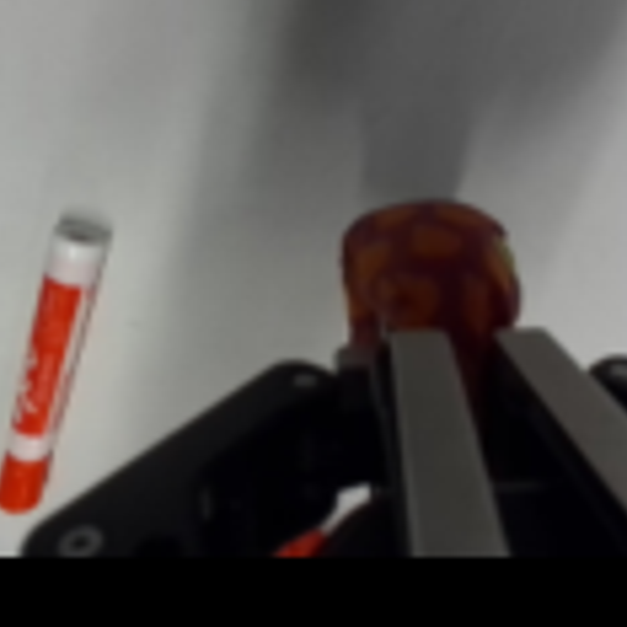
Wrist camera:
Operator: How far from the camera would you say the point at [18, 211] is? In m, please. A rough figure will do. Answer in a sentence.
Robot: The depth is 0.21m.
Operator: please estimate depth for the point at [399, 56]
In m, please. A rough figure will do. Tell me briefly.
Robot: 0.20m or so.
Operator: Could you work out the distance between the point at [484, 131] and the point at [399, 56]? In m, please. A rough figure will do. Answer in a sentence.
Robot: That's roughly 0.04m.
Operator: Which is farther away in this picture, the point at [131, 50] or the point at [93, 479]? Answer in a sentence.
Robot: The point at [93, 479], it's more distant.
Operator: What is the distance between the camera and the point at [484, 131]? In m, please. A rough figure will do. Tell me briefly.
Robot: 0.21m, roughly.
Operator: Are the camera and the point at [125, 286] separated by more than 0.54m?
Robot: no
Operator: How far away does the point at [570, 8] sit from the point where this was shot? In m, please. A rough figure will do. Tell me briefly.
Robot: About 0.20m.
